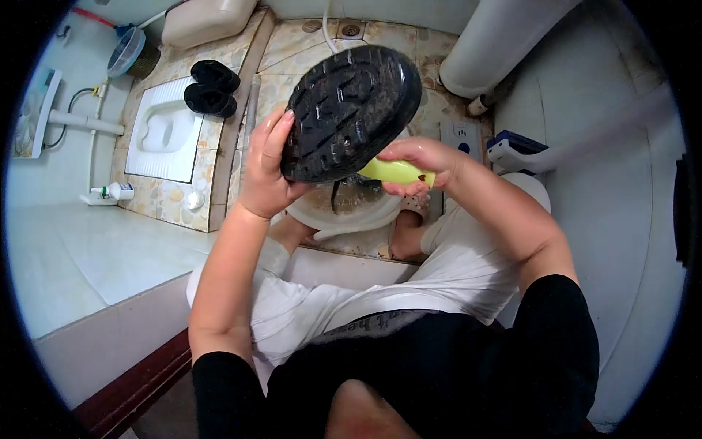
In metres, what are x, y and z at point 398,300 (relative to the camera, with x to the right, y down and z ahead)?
(0.077, 0.138, 0.322)

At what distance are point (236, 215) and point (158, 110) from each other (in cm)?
112.3

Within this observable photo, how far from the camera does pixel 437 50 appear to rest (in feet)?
2.00

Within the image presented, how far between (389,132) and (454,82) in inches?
24.06

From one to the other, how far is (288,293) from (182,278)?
0.626 feet

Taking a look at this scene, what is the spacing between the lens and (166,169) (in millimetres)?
609

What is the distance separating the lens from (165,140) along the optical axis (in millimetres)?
753

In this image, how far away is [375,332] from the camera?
8.79 inches

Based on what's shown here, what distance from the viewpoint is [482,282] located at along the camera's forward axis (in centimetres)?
30.3

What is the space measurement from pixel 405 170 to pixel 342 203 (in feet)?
1.12

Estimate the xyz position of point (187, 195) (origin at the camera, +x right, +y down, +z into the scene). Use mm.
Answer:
(-534, -52, 603)

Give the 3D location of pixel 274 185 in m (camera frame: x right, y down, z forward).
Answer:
(-0.079, -0.026, 0.226)

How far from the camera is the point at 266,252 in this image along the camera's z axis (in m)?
0.39

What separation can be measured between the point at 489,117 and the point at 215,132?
0.89 meters

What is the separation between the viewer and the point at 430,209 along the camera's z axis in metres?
0.62

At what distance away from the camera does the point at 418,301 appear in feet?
1.03

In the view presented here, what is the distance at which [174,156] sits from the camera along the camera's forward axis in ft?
1.99
